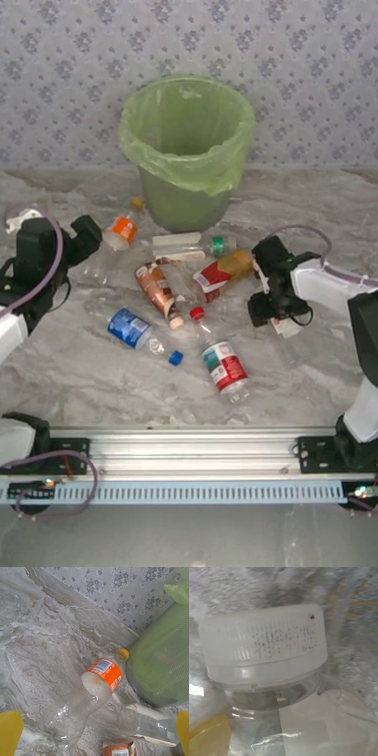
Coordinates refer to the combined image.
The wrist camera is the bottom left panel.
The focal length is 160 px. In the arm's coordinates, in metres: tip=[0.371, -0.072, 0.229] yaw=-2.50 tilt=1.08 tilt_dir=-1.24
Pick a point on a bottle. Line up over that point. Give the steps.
Bottle: at (87, 696)
Spot straight below the gripper: (35, 742)
Offset right in the image ≈ 0.061 m
Offset up in the image ≈ 0.068 m
Image right, in the arm's axes = (cos(yaw), sin(yaw)) = (cos(-2.50), sin(-2.50)) = (-0.801, -0.598)
Image up, in the arm's axes = (-sin(yaw), cos(yaw)) = (0.598, -0.801)
Move = offset right × image right + offset up × image up = 0.061 × (-0.801, -0.598) + 0.068 × (0.598, -0.801) = (-0.008, -0.091) m
Target = tip + move = (0.371, -0.072) + (-0.008, -0.091) = (0.363, -0.163) m
Length of the move = √((-0.008)² + (-0.091)²) = 0.091 m
Lined up already (within 0.02 m)? 0.091 ≥ 0.02, so no
